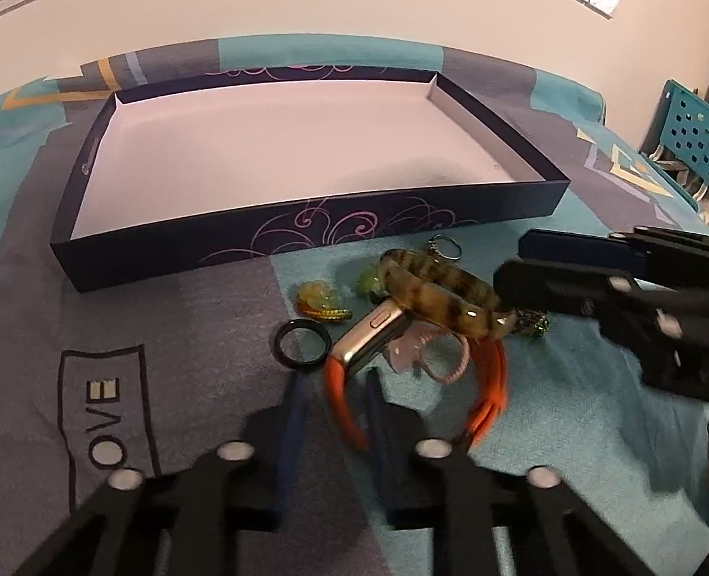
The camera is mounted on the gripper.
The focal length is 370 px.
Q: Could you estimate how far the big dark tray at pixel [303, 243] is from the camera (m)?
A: 0.171 m
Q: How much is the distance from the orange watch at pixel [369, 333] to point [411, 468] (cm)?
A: 5.7 cm
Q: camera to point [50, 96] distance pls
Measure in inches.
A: 9.0 in
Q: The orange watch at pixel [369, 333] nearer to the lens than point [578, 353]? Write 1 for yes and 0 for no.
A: 1
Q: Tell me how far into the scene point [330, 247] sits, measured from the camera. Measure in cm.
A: 17.9 cm
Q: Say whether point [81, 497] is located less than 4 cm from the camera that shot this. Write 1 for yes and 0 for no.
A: 0
